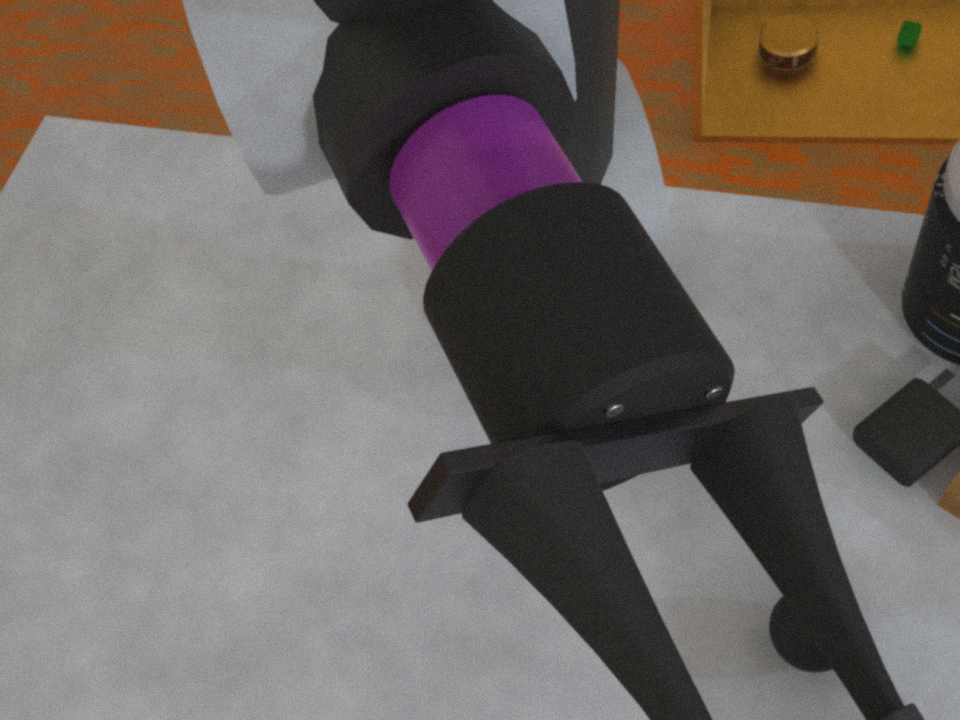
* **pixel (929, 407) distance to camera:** 60.4 centimetres.
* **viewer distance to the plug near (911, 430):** 60.0 centimetres.
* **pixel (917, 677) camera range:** 55.7 centimetres.
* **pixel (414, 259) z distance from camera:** 73.9 centimetres.
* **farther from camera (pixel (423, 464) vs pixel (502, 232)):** Pixel (423, 464).
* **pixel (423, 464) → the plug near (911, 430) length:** 27.7 centimetres.
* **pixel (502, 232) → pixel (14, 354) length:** 57.2 centimetres.
